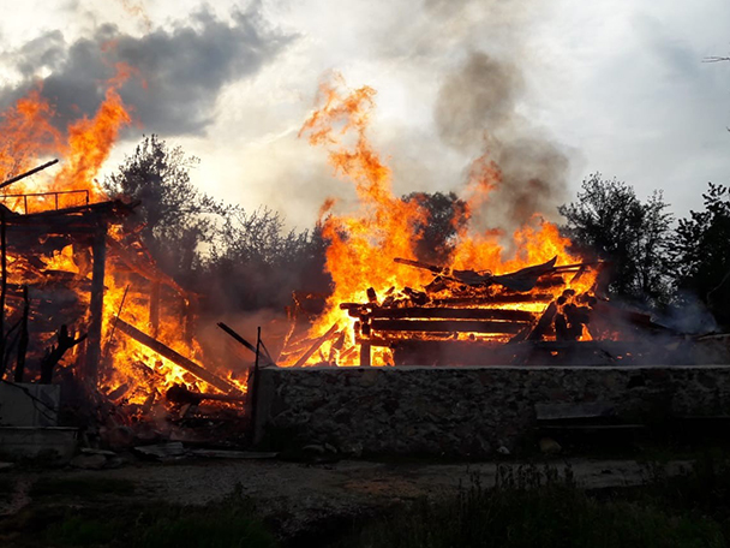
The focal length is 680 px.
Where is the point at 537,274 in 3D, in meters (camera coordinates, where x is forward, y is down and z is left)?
(17.35, 0.02, -4.42)

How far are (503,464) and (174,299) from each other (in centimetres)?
1619

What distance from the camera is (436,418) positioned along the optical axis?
35.8ft

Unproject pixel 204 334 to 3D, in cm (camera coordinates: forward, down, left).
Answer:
(2380, 214, 565)

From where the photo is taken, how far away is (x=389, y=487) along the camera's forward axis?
812 cm

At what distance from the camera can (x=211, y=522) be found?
5.69 metres

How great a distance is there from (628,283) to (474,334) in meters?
20.8

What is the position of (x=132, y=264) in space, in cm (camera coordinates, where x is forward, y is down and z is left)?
(1912, -26, 659)

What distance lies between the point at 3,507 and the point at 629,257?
3315 centimetres

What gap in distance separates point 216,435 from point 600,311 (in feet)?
33.0

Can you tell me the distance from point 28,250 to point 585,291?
1399 centimetres

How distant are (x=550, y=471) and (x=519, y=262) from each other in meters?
14.4

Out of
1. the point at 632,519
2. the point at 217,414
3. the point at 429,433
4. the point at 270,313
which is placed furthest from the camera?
the point at 270,313

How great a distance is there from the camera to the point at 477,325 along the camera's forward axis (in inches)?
656

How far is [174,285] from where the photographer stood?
846 inches

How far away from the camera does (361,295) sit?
19.3m

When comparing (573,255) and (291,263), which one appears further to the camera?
(291,263)

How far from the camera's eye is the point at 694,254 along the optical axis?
30814 millimetres

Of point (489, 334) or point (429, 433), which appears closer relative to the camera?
point (429, 433)

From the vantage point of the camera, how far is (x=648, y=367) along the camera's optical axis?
11.3 metres

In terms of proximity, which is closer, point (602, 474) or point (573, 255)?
point (602, 474)

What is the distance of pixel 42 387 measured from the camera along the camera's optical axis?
1043 centimetres

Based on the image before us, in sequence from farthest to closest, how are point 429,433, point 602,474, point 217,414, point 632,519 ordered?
point 217,414 → point 429,433 → point 602,474 → point 632,519
